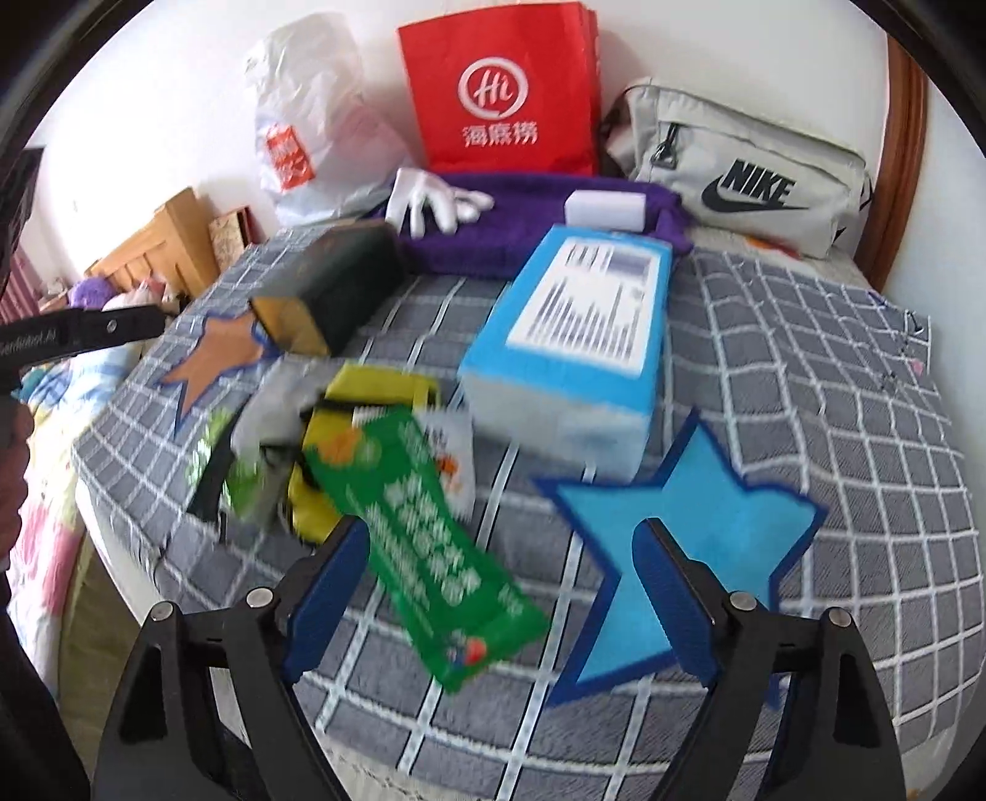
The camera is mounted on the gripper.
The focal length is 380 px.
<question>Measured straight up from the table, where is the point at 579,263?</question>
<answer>58 mm.</answer>
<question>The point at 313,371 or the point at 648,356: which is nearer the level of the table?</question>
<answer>The point at 313,371.</answer>
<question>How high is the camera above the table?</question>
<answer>172 mm.</answer>
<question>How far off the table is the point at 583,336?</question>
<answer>56 mm.</answer>
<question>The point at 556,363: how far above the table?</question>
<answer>55 mm.</answer>
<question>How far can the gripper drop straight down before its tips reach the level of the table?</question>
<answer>48 mm.</answer>
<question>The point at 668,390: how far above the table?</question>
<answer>0 mm.</answer>
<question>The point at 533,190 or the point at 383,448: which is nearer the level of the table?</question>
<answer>The point at 533,190.</answer>
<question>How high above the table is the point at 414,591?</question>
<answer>19 mm.</answer>
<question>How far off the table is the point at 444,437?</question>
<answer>18 mm.</answer>
